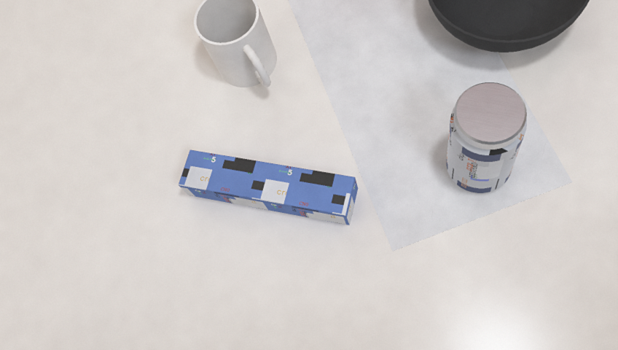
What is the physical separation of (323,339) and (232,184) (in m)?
0.198

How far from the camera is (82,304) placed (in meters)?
0.709

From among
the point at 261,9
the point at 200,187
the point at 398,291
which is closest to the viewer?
the point at 398,291

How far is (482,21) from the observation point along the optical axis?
2.475ft

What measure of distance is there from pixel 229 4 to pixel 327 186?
0.853 feet

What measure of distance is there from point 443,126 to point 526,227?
0.487ft

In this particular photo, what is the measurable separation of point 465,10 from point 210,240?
16.62 inches

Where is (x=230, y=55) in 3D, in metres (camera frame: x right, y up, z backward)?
(-0.092, 0.140, -0.713)

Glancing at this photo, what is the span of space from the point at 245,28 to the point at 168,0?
145 millimetres

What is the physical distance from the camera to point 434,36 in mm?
763

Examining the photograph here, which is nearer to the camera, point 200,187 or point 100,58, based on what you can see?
point 200,187

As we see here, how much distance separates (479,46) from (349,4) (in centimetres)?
19.7

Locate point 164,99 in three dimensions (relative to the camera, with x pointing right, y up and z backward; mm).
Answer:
(-189, 98, -797)

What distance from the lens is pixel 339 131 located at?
0.736m

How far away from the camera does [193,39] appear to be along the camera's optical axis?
2.707 feet

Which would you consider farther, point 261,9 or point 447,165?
point 261,9

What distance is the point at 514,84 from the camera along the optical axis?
720 millimetres

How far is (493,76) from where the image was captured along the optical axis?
28.68 inches

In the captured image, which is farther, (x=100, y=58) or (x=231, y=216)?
(x=100, y=58)

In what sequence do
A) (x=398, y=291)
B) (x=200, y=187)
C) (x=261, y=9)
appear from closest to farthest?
1. (x=398, y=291)
2. (x=200, y=187)
3. (x=261, y=9)

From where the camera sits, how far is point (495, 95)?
0.577m

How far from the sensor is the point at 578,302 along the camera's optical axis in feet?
2.030

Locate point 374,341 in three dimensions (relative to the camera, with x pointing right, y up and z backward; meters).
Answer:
(0.068, -0.174, -0.638)
